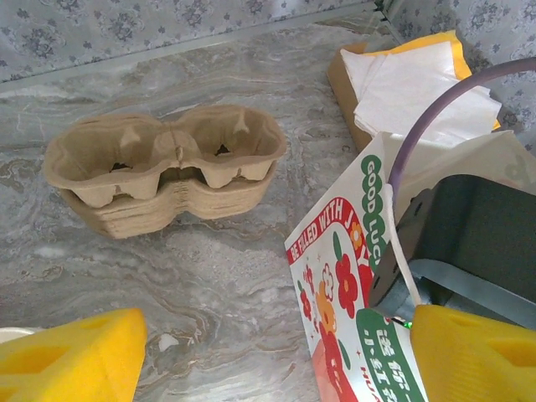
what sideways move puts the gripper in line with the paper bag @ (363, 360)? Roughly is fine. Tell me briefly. 65 millimetres right, more or less.
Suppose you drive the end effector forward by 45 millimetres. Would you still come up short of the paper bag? yep
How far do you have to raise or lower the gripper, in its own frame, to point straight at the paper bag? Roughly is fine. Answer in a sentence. The paper bag is 137 millimetres down.
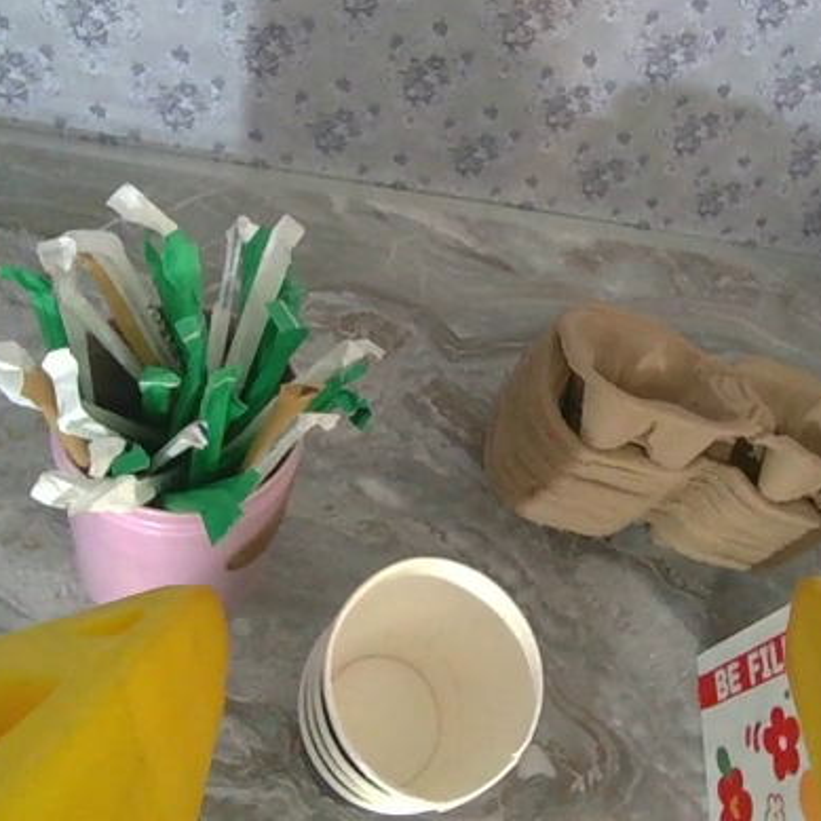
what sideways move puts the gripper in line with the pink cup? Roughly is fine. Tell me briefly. 158 millimetres left, more or less.
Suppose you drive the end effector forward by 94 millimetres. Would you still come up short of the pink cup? yep
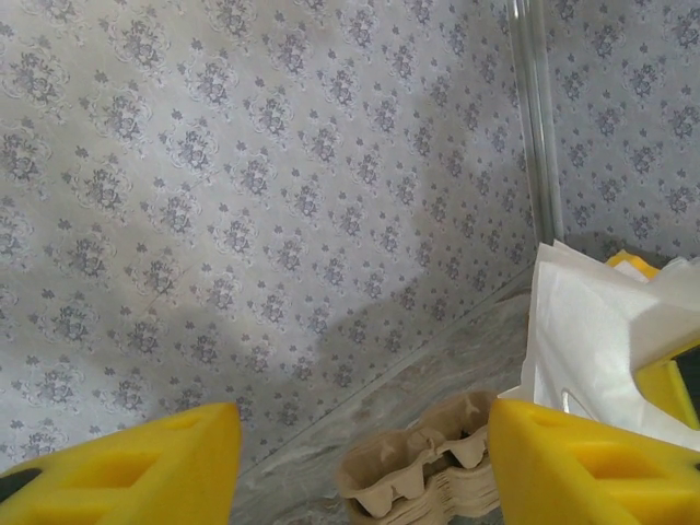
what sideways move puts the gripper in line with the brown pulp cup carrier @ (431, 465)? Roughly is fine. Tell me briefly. 78 millimetres right, more or less.
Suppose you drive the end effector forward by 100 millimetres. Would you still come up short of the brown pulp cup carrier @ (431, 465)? yep
